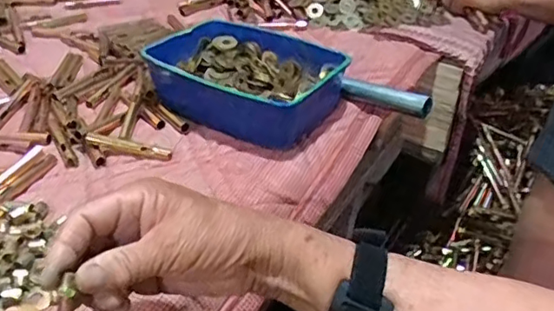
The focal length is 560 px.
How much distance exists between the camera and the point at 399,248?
1079 mm

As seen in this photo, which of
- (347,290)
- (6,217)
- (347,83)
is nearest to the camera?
(347,290)

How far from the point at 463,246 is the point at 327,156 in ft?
1.824

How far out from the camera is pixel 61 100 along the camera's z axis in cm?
63.4

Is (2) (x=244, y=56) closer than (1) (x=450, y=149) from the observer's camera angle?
Yes

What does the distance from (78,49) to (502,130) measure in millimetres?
791

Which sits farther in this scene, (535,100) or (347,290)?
(535,100)

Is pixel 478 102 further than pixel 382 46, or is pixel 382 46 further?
pixel 478 102

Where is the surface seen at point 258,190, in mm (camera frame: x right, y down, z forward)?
(-17, 33, 516)

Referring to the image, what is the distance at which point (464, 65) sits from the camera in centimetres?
79.2

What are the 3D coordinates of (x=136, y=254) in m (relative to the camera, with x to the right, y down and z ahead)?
(-0.080, 0.057, 0.316)

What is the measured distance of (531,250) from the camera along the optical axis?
0.772 meters

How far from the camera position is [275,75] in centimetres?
64.7

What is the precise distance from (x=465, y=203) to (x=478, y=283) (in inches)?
27.43

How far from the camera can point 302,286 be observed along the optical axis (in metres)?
0.349

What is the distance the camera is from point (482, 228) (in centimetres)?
103.0

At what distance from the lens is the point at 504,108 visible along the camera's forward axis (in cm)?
109.7

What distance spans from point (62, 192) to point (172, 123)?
14.1 centimetres

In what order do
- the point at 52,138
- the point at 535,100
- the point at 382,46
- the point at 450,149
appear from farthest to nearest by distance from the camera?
1. the point at 535,100
2. the point at 450,149
3. the point at 382,46
4. the point at 52,138

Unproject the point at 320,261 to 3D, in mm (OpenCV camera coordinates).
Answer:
(27, 67, 348)

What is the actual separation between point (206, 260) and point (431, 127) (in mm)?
613

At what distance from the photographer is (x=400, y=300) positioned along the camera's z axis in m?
0.337

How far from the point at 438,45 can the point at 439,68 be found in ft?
0.129
